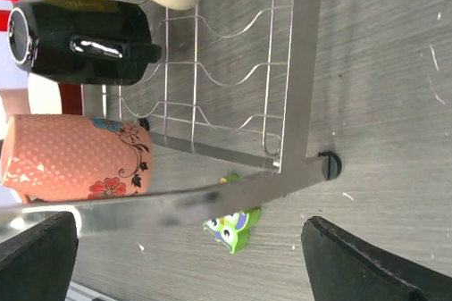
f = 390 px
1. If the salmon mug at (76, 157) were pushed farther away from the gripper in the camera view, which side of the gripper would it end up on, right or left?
left
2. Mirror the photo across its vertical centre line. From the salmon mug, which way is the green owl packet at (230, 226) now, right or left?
left
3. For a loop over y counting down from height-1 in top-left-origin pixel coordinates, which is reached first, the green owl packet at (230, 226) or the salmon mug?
the green owl packet
